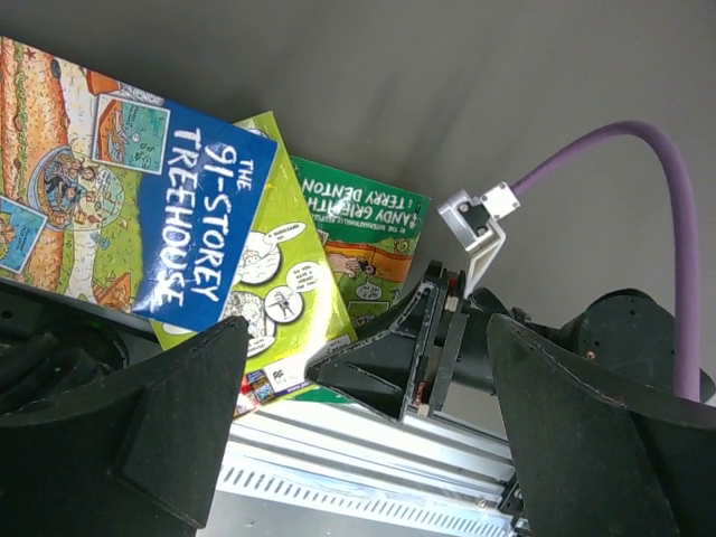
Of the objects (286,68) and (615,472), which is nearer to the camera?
(615,472)

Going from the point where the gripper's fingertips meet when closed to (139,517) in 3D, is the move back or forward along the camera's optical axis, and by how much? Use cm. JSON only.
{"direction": "back", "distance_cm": 6.8}

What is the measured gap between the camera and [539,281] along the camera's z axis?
0.473 metres

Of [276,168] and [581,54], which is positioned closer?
[276,168]

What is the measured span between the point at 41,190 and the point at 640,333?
341 millimetres

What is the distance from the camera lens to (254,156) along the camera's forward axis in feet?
0.882

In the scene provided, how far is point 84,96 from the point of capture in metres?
0.251

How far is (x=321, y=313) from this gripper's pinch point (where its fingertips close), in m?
0.173

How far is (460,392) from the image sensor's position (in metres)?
0.480

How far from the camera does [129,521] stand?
0.259ft

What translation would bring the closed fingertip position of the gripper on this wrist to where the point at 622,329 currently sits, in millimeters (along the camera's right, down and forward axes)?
(131, 12, 72)

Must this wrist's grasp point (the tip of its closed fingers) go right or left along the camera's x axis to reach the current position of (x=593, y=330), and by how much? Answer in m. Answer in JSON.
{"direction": "right", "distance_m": 0.117}

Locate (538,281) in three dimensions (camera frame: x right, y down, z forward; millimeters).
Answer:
(189, 13, 472)

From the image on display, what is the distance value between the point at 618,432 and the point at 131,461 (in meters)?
0.084

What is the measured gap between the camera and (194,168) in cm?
26.2

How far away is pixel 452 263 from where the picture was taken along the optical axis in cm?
42.2

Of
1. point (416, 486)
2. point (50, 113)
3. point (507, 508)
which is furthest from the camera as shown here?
point (507, 508)

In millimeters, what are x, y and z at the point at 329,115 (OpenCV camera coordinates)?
(-27, -119, 338)

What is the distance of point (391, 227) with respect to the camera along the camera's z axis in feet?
1.184

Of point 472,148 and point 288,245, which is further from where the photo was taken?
point 472,148

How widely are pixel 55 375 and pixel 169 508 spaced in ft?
0.501

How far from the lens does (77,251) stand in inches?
10.25

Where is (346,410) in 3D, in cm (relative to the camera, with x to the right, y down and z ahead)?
(-1.7, 13.8, 42.8)

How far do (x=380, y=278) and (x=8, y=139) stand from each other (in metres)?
0.264

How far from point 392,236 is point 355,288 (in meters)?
0.053

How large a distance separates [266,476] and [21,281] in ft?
0.883

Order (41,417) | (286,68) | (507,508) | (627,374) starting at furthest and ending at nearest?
(507,508)
(286,68)
(627,374)
(41,417)
